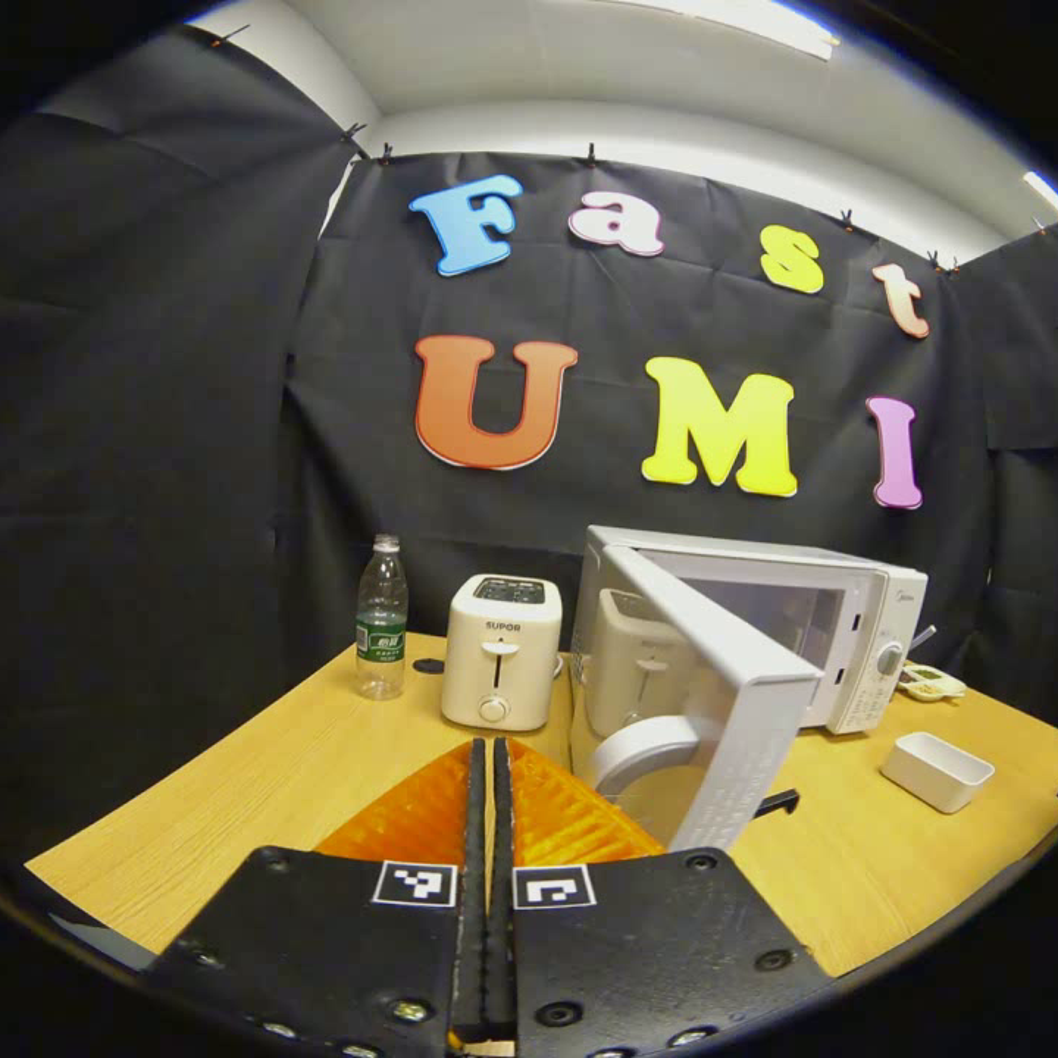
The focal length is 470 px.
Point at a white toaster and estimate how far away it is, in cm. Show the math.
Pixel: (503, 612)
Edges: (447, 646), (555, 658)
Size in pixels = sqrt((555 - 447)**2 + (658 - 646)**2) = 109 px
Real size ~ 10.7 cm
Distance = focal length * real size / size in pixels = 470 * 10.7 / 109 = 46.1 cm
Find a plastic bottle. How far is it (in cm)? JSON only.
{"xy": [385, 582], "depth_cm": 49.5}
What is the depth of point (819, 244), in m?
0.777
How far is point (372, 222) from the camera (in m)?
0.781
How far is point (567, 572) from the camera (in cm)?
81.9
